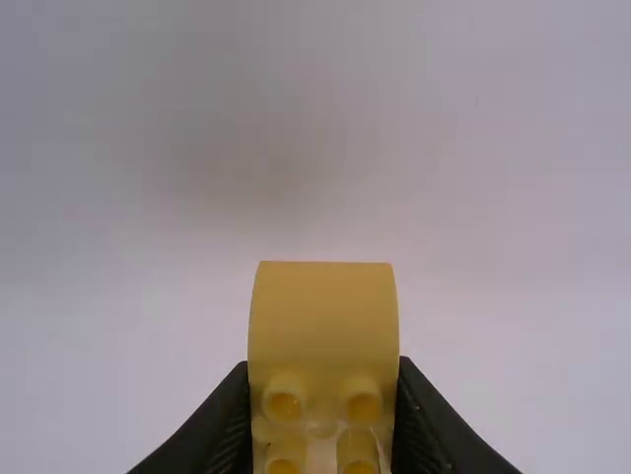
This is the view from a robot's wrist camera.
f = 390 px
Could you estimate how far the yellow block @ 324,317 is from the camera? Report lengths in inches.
Depth: 3.3 in.
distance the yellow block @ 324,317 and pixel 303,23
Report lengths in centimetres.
My estimate is 10.1 cm.
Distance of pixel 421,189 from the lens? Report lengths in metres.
I'd say 0.168 m.
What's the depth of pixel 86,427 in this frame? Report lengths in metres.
The depth is 0.175 m.
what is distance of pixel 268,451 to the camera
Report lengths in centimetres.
8.2 cm.
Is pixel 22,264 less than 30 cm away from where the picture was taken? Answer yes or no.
Yes
